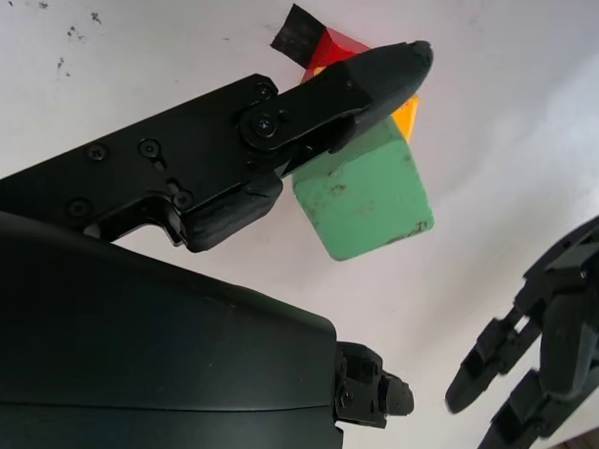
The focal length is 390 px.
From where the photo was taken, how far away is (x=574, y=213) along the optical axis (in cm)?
34.6

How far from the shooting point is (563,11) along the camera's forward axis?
0.248m

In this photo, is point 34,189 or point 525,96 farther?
point 525,96

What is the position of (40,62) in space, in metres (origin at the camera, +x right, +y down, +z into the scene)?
(-0.171, -0.108, 0.256)

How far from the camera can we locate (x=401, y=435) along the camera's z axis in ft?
1.830

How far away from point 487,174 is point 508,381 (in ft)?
1.059

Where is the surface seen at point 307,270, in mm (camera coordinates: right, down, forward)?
(8, 43, 367)

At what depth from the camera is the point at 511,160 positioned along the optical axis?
30.8 centimetres

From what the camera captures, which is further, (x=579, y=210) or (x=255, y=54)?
(x=579, y=210)

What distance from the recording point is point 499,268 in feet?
1.239

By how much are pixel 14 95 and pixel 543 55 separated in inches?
14.48

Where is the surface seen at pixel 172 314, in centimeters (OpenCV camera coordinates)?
(-2.0, 1.4, 6.1)

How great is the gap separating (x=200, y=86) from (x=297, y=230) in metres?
0.141

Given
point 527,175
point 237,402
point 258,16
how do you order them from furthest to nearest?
point 527,175, point 258,16, point 237,402

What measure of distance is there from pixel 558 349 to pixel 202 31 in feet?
0.972

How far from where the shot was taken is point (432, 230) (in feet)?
1.131

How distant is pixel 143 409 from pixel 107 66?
26.4 centimetres

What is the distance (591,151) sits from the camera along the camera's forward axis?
1.016ft

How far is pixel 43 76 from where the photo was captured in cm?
26.1

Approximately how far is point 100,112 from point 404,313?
33.4 cm

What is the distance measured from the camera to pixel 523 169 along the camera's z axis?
0.314m

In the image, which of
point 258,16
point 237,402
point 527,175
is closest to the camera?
point 237,402

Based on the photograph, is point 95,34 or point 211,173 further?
point 95,34
